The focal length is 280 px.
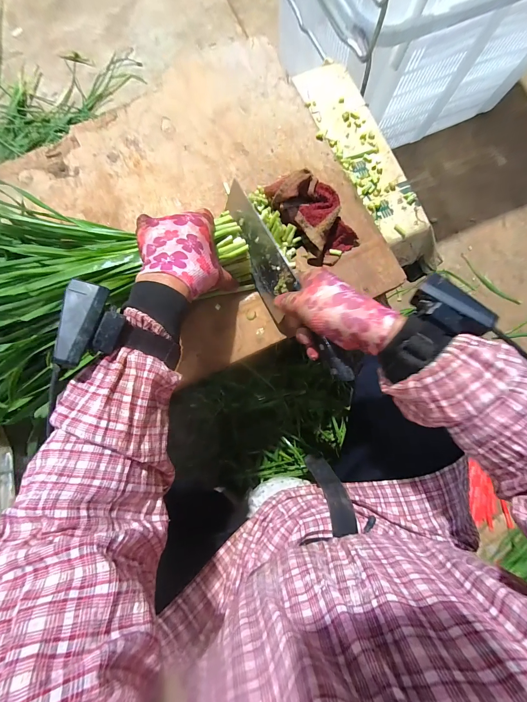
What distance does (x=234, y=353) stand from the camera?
0.388 meters

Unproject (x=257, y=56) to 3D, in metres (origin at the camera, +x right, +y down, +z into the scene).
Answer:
(-0.011, -0.496, 0.473)

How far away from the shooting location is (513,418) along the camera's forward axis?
216 mm

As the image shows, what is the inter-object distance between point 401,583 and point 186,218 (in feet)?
1.251

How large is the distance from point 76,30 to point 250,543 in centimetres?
160.2

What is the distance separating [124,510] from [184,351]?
0.212 metres

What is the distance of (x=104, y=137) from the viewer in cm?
44.1

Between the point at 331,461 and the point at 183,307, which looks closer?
the point at 183,307

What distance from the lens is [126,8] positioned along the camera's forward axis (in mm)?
983

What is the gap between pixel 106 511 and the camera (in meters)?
0.208

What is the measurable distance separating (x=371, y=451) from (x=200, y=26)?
1.454 meters

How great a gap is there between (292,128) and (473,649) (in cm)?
60.6

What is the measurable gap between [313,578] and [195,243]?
0.319 metres

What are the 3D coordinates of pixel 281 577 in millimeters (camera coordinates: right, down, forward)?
(15, 191, 237)

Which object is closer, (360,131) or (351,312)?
(351,312)

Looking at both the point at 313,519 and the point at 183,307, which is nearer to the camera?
the point at 183,307

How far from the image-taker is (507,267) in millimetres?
834

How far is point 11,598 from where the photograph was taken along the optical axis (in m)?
0.159

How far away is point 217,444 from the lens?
64.8cm

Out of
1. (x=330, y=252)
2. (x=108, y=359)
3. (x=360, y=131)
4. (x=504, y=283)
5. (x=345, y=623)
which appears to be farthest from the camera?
(x=504, y=283)

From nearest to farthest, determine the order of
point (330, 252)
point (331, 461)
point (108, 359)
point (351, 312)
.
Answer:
point (108, 359), point (351, 312), point (330, 252), point (331, 461)

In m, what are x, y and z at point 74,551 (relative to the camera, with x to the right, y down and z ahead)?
(-0.115, 0.121, 0.171)

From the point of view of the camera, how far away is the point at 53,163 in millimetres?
430
